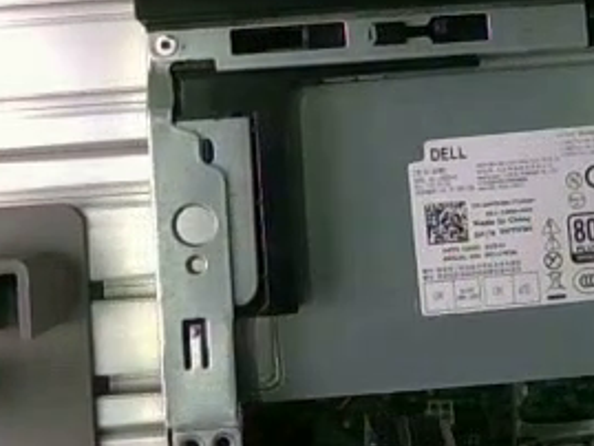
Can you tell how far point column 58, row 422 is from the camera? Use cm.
About 37.7 centimetres
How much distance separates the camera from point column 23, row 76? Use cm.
About 37.2 centimetres
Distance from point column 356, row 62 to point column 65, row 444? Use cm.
About 24.3 centimetres
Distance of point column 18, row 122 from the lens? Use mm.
About 374 millimetres
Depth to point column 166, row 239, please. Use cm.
About 20.1 centimetres
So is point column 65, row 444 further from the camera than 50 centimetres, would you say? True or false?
False
